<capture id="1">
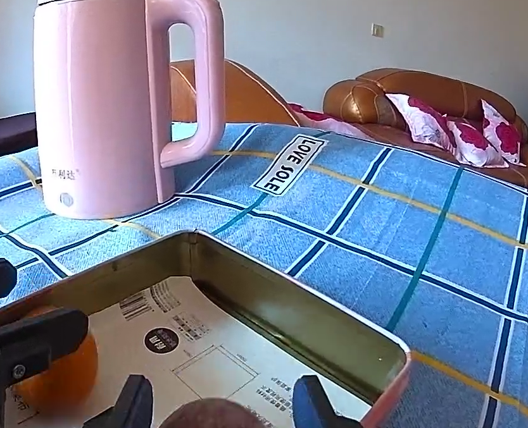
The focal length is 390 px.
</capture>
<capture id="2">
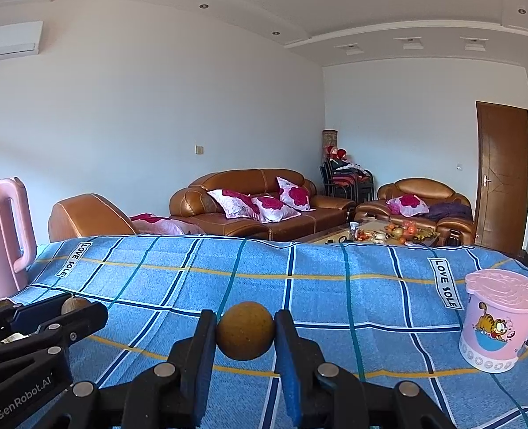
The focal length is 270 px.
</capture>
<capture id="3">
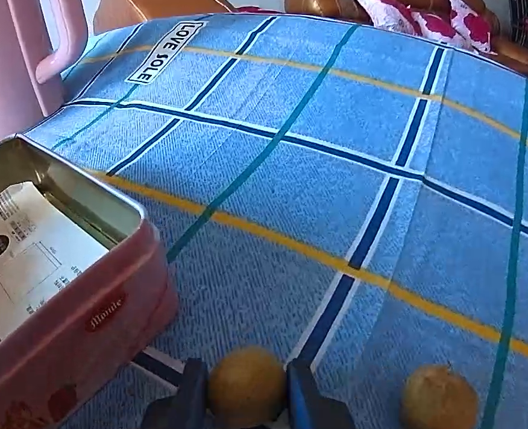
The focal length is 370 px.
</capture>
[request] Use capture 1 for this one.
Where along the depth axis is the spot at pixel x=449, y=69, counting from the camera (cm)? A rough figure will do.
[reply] about 276 cm
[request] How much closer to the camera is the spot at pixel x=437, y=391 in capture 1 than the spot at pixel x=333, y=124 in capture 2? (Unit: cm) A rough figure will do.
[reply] 418 cm
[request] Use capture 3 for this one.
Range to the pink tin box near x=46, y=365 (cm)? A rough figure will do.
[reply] about 9 cm
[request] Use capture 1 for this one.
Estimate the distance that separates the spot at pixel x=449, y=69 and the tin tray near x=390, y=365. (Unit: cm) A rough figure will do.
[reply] about 326 cm
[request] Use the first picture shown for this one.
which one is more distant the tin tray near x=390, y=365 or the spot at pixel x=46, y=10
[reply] the spot at pixel x=46, y=10
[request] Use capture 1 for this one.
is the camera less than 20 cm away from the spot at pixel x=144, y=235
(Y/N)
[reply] N
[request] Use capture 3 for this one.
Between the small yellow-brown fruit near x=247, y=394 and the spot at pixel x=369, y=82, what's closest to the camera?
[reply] the small yellow-brown fruit near x=247, y=394
